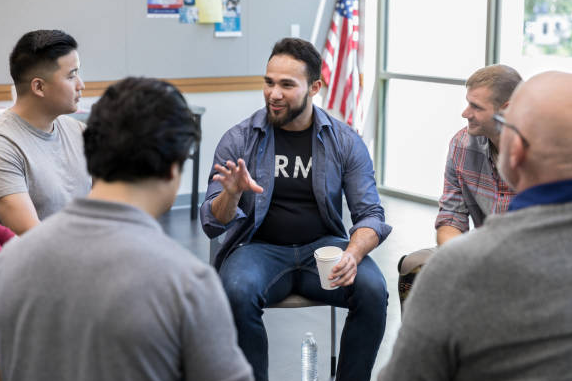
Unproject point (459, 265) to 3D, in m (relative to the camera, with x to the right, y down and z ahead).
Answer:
(0.28, 0.12, 1.23)

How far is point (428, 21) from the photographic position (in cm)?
599

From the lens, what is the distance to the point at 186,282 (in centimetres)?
115

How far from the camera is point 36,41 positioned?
8.36 feet

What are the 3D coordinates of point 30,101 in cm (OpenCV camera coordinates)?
(-84, -29, 248)

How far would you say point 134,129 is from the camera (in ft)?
3.99

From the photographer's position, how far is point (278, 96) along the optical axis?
281 cm

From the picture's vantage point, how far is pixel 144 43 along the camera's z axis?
219 inches

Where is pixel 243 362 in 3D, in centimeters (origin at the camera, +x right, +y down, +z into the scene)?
(-7, 28, 121)

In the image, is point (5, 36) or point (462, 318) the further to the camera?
point (5, 36)

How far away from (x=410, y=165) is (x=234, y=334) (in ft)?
17.1

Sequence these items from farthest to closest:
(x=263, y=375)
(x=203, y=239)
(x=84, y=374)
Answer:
(x=203, y=239), (x=263, y=375), (x=84, y=374)

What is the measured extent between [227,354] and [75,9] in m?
4.56

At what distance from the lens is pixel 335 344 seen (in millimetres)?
3016

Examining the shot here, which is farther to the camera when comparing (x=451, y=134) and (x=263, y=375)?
(x=451, y=134)

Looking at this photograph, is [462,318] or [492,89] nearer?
[462,318]

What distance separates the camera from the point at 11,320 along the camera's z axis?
3.91ft

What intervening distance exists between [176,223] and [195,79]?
1.16m

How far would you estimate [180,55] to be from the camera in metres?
5.71

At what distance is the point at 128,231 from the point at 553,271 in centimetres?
67

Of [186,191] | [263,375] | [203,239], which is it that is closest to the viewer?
[263,375]

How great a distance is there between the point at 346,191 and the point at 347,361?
2.16 ft

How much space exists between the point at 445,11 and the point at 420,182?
137 centimetres
